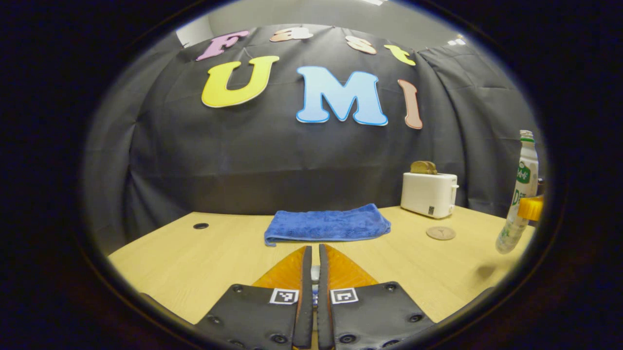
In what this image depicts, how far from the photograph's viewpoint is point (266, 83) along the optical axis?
494 mm

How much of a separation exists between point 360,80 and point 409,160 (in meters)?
0.471

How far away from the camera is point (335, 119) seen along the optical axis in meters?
0.547

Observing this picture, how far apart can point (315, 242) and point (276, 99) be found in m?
0.570

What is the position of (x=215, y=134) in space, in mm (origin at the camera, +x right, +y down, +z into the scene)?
(-367, -191, 495)

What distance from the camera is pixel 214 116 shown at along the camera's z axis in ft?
1.579

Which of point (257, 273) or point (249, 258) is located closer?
point (257, 273)

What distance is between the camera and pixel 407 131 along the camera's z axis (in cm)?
59.7

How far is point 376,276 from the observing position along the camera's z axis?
0.688 ft

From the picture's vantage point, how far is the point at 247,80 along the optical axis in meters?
0.487

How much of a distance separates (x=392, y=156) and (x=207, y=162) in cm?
75.8

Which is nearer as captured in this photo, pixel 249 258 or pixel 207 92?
pixel 249 258

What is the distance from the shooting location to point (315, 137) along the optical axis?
1.791 feet

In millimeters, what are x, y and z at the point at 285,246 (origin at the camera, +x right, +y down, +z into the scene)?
(-64, 195, 353)

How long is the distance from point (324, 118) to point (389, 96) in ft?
1.226

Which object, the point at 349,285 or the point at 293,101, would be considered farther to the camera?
the point at 293,101

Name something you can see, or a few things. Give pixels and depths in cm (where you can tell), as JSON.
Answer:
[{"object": "blue towel", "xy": [326, 224], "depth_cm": 42.3}, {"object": "white toaster", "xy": [430, 194], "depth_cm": 42.9}, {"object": "worktop", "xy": [195, 262], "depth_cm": 21.7}, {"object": "teapot lid", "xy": [315, 273], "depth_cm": 7.3}, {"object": "round coaster", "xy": [440, 234]}]

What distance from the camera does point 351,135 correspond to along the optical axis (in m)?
0.560
